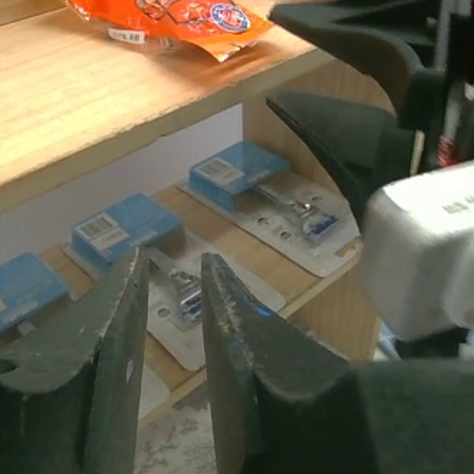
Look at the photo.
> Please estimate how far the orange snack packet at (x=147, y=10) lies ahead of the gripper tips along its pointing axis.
21.9 cm
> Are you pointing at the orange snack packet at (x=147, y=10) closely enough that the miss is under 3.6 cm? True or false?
false
